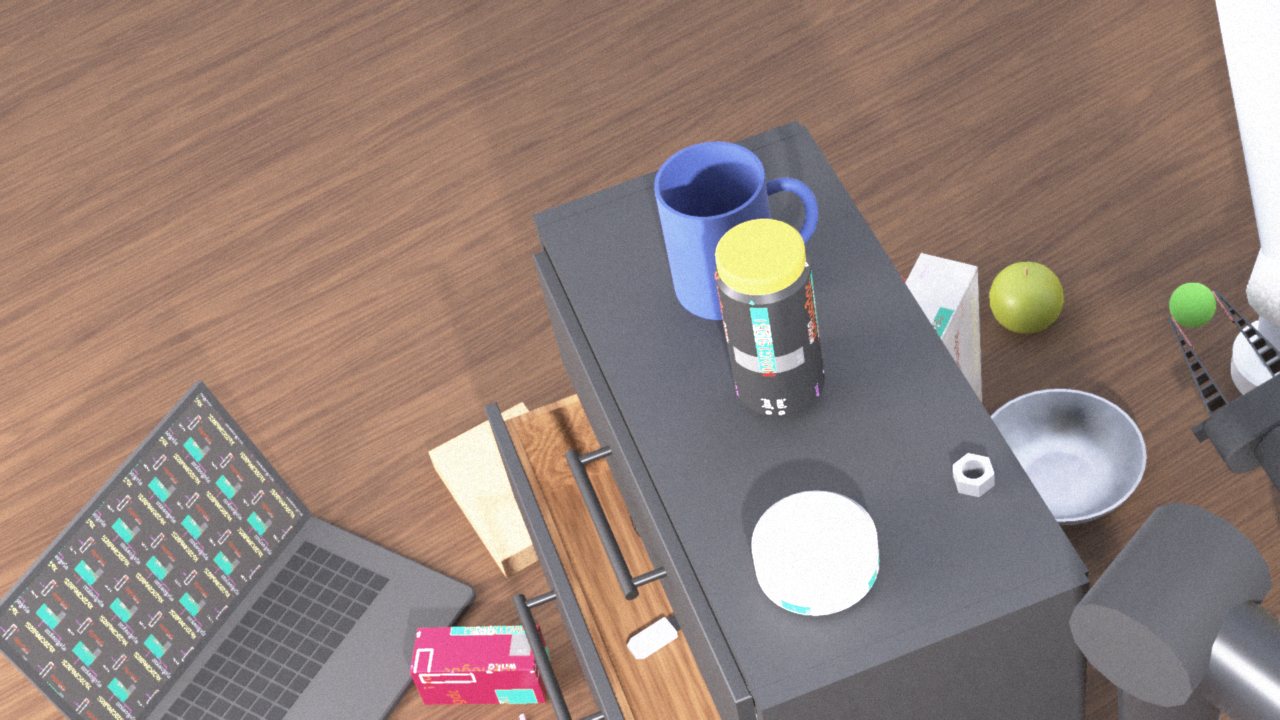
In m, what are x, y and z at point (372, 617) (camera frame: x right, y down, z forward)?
(-0.268, 0.258, 1.976)

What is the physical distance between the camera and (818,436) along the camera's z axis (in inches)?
56.53

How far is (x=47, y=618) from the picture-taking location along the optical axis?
185.8 centimetres

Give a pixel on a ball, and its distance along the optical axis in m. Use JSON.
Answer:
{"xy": [1192, 305], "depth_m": 1.854}

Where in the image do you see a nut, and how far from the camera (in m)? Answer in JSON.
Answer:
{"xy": [973, 466], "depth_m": 1.390}

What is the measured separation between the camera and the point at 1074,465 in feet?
6.48

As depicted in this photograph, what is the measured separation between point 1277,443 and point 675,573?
644mm

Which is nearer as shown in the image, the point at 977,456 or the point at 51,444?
the point at 977,456

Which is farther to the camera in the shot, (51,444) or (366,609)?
(51,444)

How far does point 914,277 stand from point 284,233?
84.8cm

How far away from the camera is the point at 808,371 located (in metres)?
1.42

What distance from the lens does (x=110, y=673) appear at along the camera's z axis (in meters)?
1.91

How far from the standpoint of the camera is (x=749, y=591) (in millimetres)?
1357

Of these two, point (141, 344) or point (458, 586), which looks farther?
point (141, 344)

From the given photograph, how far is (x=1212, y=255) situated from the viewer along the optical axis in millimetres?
2134

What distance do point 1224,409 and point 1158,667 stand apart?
2.610ft

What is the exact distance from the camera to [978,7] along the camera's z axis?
2.46 metres

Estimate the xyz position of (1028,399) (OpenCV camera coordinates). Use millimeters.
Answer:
(393, 40, 1991)

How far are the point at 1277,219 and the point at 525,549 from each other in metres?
0.79
